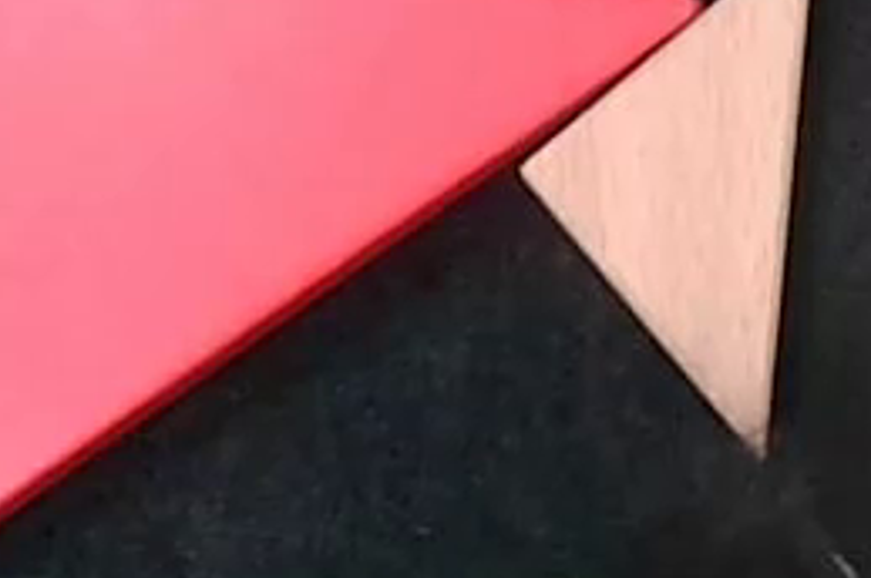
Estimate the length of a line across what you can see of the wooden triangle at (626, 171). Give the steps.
True size ≈ 2.4 cm
Endpoints: (526, 162), (791, 187)
Apparent size = √((791 − 526)² + (187 − 162)²) = 266 px
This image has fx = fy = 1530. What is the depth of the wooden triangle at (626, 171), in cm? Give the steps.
Distance from the camera = focal length × true size ÷ apparent size = 1530 × 2.4 ÷ 266 = 13.8 cm
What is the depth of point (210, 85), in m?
0.132
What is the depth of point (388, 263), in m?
0.142
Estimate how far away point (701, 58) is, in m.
0.135
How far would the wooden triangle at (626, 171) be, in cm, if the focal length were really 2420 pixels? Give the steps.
Distance from the camera = focal length × true size ÷ apparent size = 2420 × 2.4 ÷ 266 = 21.8 cm
